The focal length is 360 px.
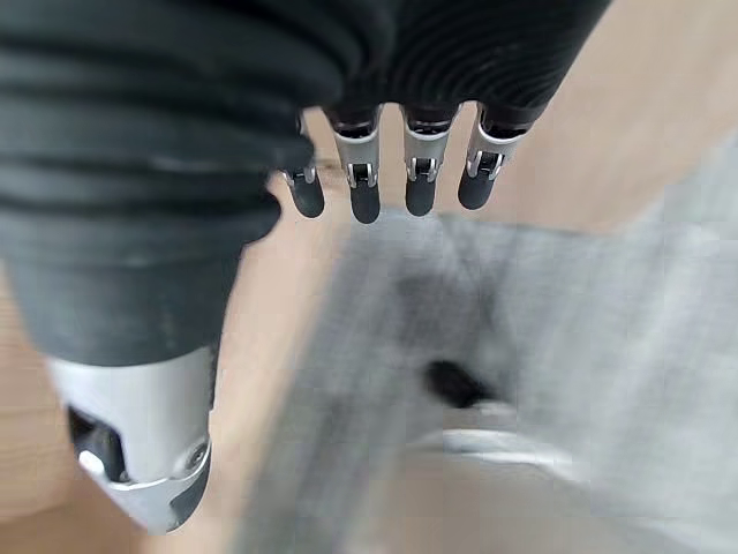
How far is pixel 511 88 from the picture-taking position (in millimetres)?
77

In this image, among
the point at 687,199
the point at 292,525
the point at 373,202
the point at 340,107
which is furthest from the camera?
the point at 292,525

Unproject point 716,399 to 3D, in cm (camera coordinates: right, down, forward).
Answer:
(52.8, 15.2, 51.9)

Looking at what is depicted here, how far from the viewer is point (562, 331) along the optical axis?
588 millimetres

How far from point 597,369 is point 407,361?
0.970 feet

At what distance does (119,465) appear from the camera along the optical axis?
0.079 m

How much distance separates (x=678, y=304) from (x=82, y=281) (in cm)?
72.3

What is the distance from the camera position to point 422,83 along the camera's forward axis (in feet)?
0.241

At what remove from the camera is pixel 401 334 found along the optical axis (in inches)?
26.09

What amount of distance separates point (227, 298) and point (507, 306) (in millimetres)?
613

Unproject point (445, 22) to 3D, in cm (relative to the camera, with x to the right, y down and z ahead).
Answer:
(1.6, -4.5, 6.1)

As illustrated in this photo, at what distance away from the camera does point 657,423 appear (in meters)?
0.539

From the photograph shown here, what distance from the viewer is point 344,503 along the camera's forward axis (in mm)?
670

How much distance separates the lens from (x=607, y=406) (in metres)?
0.560

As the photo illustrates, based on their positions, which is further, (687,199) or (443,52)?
(687,199)

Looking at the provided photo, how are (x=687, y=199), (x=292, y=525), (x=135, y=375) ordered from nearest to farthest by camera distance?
(x=135, y=375) → (x=687, y=199) → (x=292, y=525)

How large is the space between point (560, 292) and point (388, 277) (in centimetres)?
28.7

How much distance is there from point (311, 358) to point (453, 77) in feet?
2.197

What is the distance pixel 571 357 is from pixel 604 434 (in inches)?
4.84

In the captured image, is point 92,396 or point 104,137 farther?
point 92,396

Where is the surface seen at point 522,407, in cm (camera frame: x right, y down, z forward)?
(27.9, 18.5, 59.4)

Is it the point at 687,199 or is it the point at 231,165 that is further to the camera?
the point at 687,199

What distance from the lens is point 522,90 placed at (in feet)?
0.255
